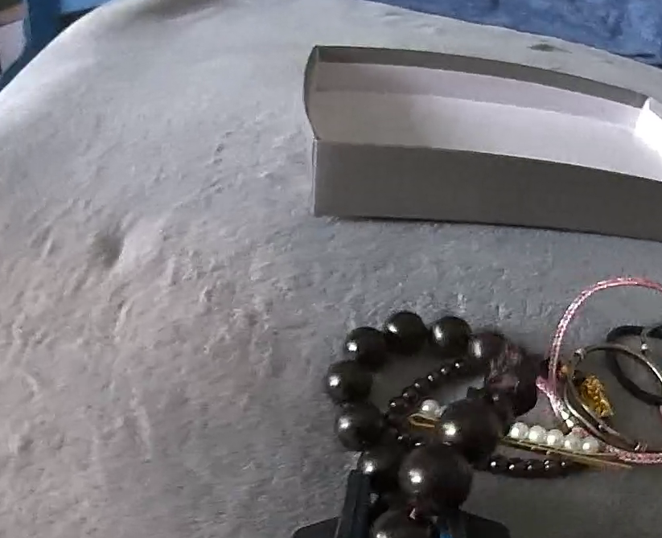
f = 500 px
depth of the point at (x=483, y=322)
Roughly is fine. 17 centimetres.
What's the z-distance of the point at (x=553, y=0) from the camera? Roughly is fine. 83 centimetres.
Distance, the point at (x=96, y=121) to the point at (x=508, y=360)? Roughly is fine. 31 centimetres.
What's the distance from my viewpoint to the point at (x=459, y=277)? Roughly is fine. 19 centimetres.
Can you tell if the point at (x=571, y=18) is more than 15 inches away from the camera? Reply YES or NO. YES.
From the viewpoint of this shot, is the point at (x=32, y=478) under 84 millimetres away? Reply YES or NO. NO.
